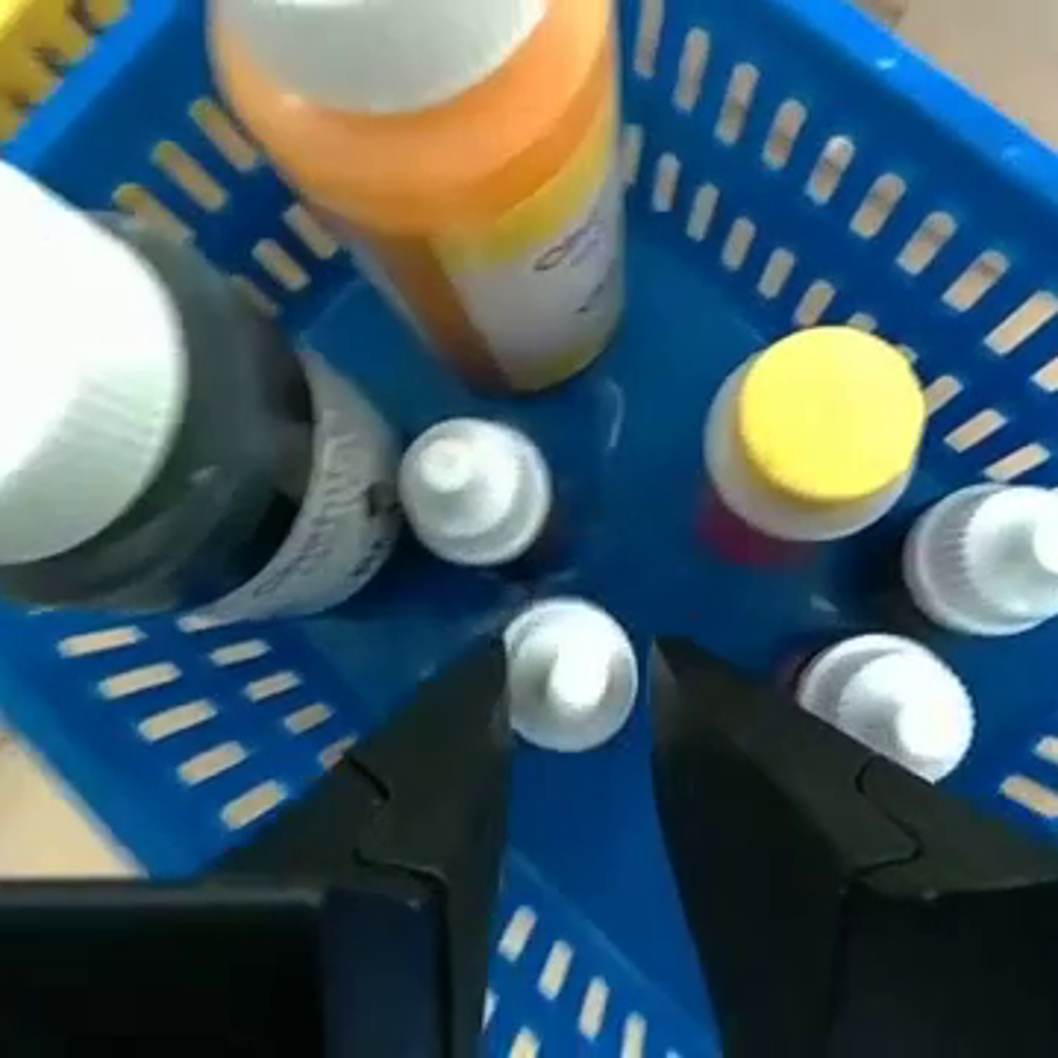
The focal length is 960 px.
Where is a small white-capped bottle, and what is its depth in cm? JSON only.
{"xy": [1003, 542], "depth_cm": 9.9}
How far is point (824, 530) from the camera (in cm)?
9.1
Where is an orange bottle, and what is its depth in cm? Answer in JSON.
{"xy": [424, 104], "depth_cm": 7.1}
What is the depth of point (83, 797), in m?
0.098
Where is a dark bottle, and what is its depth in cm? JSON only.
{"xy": [13, 398], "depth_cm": 5.9}
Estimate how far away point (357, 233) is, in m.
0.090
